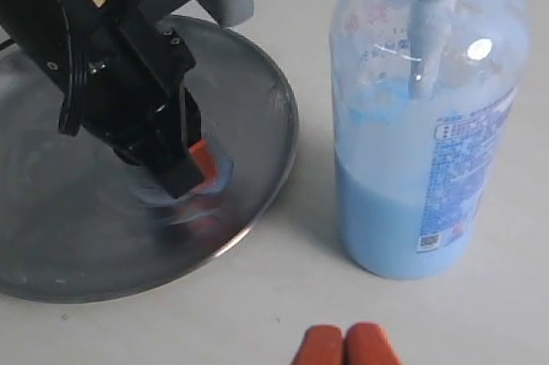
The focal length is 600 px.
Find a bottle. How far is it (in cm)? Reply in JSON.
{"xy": [429, 36], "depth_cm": 23.8}
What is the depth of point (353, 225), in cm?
34.4
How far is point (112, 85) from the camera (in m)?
0.298
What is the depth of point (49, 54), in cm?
27.9
